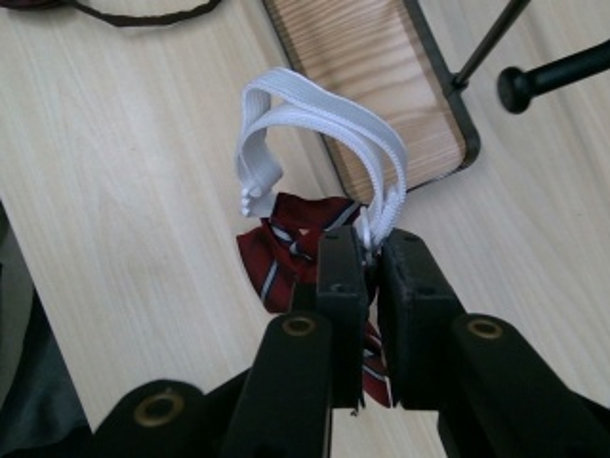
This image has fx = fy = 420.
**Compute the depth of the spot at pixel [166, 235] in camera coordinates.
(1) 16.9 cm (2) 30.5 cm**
2

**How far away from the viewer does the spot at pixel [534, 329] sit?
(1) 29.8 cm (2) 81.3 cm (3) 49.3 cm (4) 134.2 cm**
1

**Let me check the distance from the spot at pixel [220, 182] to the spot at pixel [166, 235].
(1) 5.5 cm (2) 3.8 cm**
1

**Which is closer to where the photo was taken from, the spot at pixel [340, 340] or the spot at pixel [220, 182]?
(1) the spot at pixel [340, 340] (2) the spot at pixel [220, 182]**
1

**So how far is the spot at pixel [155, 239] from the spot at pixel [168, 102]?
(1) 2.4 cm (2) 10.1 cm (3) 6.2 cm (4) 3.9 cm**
2

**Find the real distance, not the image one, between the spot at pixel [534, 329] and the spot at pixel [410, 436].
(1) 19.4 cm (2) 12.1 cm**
2

